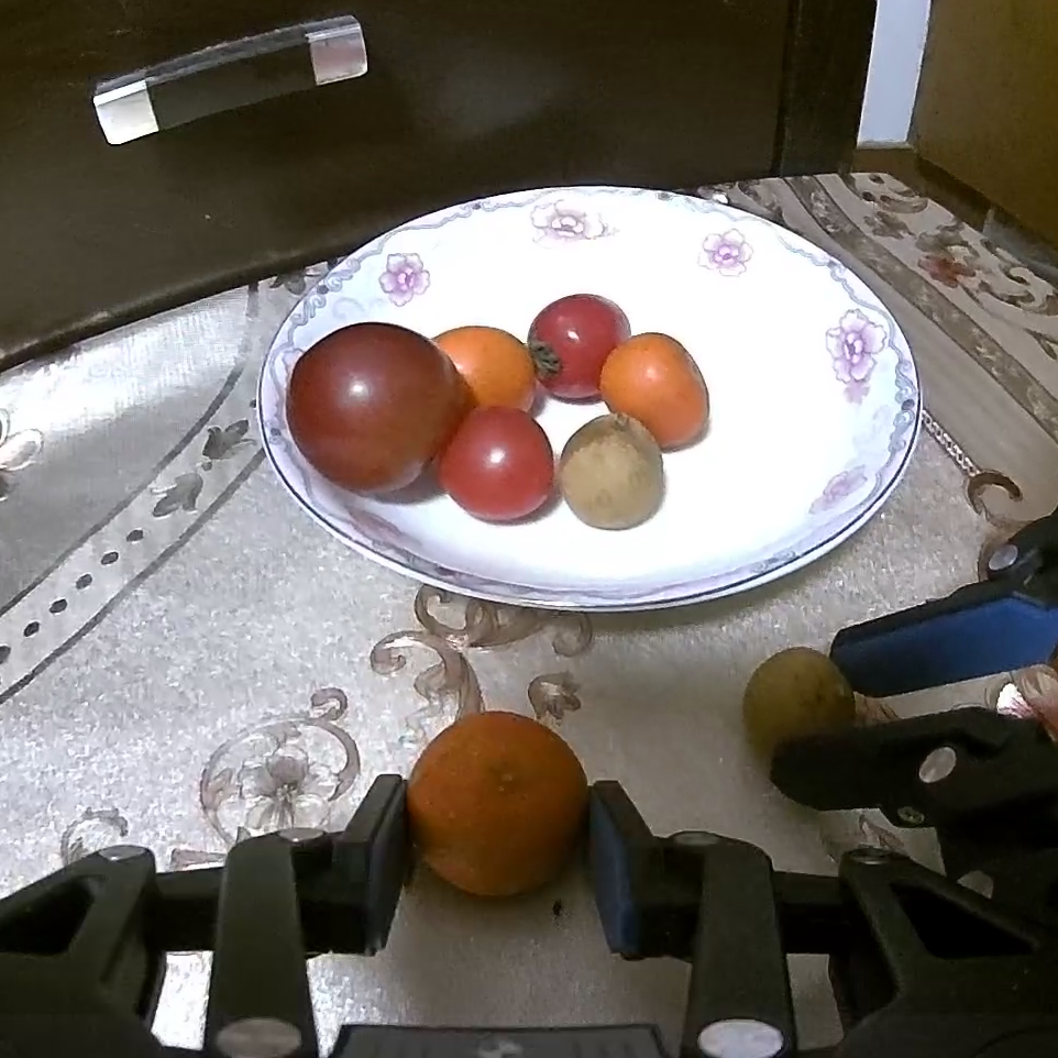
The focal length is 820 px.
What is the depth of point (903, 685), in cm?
15.7
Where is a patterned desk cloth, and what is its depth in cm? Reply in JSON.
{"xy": [41, 620], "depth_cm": 20.8}
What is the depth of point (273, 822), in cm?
17.1
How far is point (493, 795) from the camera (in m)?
0.142
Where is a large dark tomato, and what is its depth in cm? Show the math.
Location: (377, 401)
Edges: (312, 463), (433, 343)
Apparent size = √((433 − 312)² + (463 − 343)²) = 170 px
Physical size ≈ 4.1 cm
Depth = focal length × physical size / apparent size = 820 × 4.1 / 170 = 19.8 cm
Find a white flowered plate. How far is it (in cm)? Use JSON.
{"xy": [805, 362], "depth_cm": 22.8}
